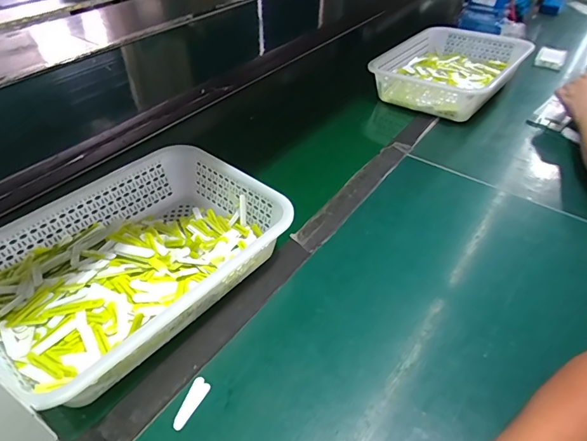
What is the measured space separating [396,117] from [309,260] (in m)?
0.512

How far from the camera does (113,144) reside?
79.4 cm

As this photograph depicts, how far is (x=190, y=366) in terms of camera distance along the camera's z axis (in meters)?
0.446

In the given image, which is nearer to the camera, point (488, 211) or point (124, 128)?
point (488, 211)

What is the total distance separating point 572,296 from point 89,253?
0.640 meters

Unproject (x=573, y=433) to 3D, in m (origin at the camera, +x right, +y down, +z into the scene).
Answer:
(0.212, 0.161, 0.305)

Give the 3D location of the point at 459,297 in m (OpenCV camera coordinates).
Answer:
(0.215, 0.099, 0.521)

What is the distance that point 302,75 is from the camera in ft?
6.167

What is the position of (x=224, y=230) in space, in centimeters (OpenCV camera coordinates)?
(-10.2, 1.5, 59.9)

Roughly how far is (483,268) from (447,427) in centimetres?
24.1

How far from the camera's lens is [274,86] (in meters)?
1.980

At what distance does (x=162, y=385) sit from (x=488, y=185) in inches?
23.70

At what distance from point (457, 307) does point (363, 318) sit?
12.5 centimetres

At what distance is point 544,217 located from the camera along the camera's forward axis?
25.22 inches

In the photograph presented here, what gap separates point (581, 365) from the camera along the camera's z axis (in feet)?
1.207

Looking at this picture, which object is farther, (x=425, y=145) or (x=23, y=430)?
(x=425, y=145)

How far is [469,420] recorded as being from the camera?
411 millimetres

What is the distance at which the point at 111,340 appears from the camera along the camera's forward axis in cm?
40.5

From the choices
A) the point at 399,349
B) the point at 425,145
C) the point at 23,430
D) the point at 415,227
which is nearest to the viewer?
the point at 23,430

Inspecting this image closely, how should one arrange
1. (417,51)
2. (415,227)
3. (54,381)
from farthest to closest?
1. (417,51)
2. (415,227)
3. (54,381)

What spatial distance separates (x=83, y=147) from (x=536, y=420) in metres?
0.810

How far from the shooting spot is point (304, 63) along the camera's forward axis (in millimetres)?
1808

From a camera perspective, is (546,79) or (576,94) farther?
(546,79)
